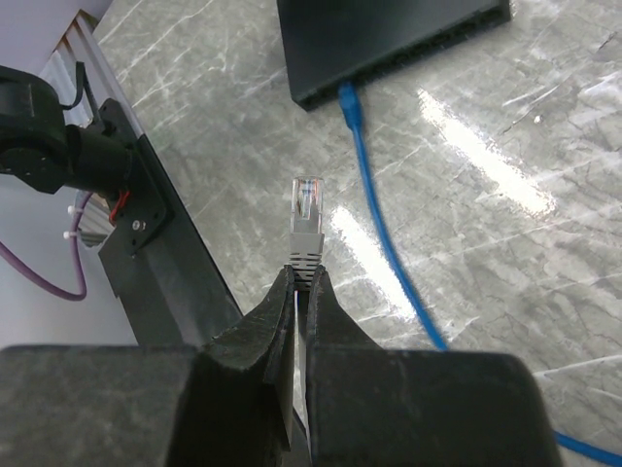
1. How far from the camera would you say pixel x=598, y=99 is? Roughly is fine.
22 cm
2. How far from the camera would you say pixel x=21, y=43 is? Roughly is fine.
54 cm
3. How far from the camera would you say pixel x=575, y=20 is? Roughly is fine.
23 cm
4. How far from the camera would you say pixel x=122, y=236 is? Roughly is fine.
40 cm
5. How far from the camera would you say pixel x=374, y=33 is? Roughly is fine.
27 cm
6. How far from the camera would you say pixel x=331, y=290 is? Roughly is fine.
12 cm
